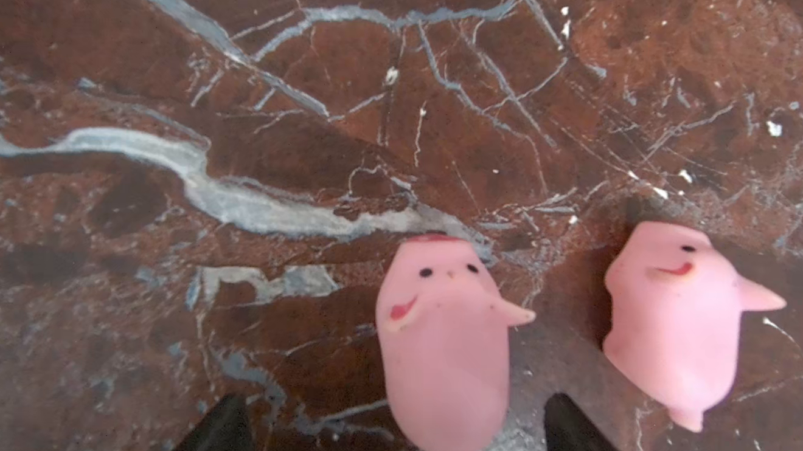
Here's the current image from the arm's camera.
Shift the hand to face the pink pig at (681, 293): how much over and up or down? In millimeters, please. -> 71 millimetres right, 19 millimetres up
